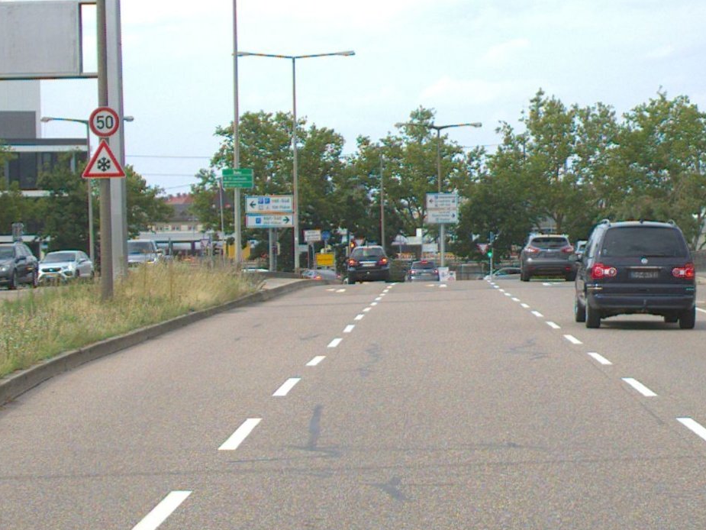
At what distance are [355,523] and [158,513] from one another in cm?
118

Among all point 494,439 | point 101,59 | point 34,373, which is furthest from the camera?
point 101,59

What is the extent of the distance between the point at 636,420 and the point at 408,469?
4693 millimetres

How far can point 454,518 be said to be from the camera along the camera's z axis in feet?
45.4

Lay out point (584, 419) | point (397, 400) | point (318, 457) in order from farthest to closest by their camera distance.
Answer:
point (397, 400), point (584, 419), point (318, 457)

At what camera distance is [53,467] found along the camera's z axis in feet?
56.2

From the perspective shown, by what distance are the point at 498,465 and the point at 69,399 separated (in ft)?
26.1

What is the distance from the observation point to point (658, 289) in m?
40.5

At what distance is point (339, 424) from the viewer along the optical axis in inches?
805

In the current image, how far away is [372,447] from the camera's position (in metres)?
18.5

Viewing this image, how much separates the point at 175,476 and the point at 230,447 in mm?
2065

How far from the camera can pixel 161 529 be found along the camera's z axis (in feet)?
43.6

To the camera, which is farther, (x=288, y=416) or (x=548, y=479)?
(x=288, y=416)

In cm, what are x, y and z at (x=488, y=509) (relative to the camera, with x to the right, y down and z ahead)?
(74, 133, 1429)

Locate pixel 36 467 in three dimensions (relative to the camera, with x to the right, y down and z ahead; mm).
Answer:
(-2068, 1313, 17138)

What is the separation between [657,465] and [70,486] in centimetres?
390

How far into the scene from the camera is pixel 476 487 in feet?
51.5

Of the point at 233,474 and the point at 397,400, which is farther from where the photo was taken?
the point at 397,400

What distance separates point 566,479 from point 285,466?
2055 millimetres

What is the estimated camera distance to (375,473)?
1655cm

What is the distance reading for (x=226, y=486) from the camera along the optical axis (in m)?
15.7

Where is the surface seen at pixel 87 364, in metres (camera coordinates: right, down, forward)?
(-2.96, 1.11, 29.30)

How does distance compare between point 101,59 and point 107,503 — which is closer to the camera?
point 107,503
